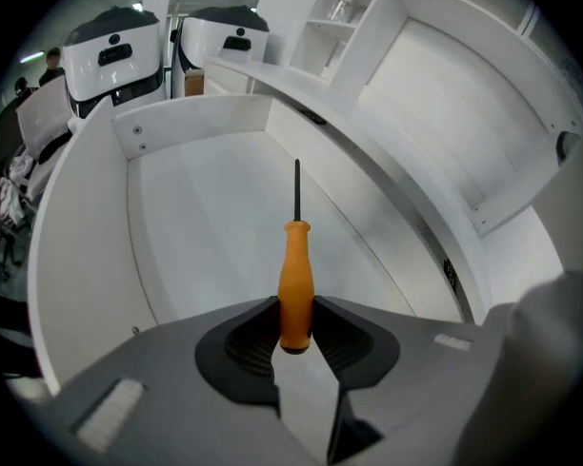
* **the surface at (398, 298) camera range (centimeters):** 19.3
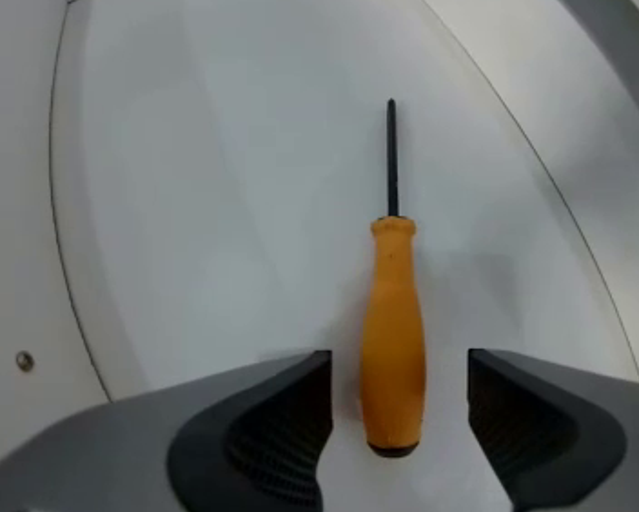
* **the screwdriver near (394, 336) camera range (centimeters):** 8.9
